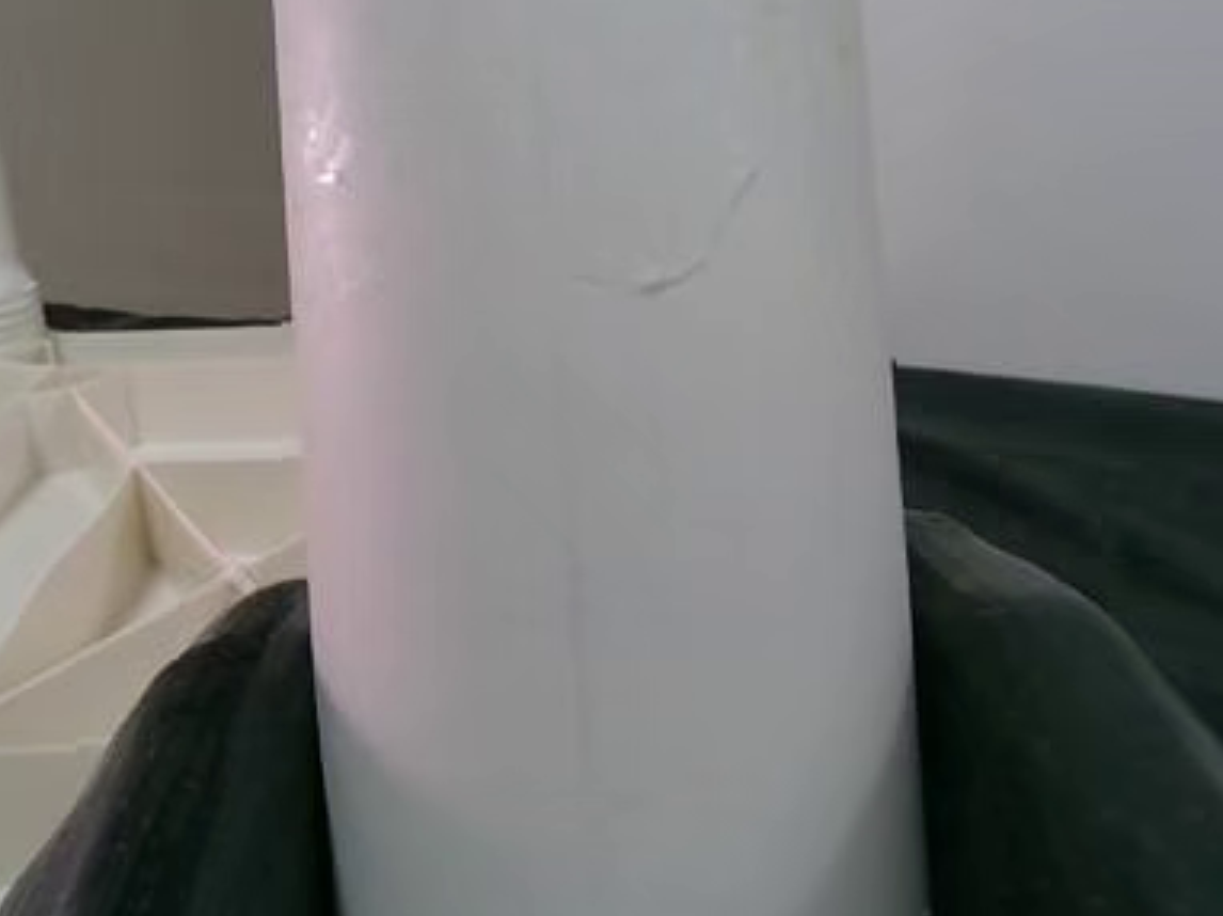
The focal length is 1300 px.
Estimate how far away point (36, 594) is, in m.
0.371
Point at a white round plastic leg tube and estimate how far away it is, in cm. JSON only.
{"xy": [609, 552], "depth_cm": 6.7}
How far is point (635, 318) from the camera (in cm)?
6.7
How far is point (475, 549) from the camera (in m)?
0.068
